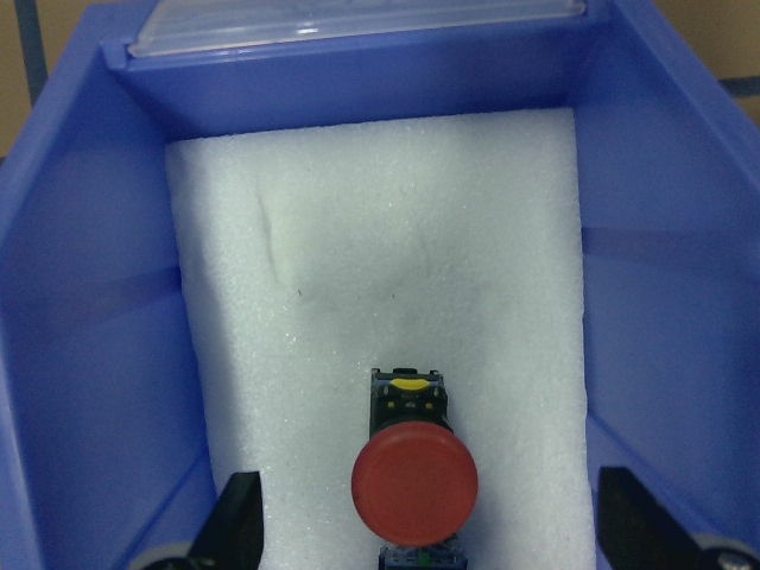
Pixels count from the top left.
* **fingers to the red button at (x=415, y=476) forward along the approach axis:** 0.006 meters
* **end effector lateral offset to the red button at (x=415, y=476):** left by 0.003 meters
